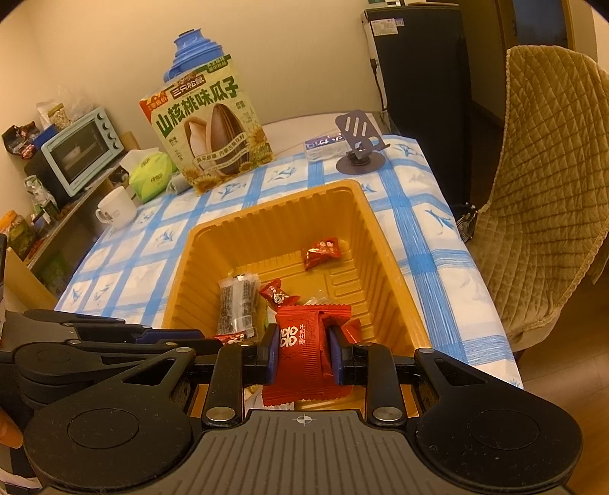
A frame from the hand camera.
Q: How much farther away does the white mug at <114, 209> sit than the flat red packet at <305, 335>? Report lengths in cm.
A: 44.3 cm
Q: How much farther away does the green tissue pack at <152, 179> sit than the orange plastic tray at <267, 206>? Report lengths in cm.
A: 32.5 cm
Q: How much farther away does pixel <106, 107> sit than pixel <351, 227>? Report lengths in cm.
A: 74.0 cm
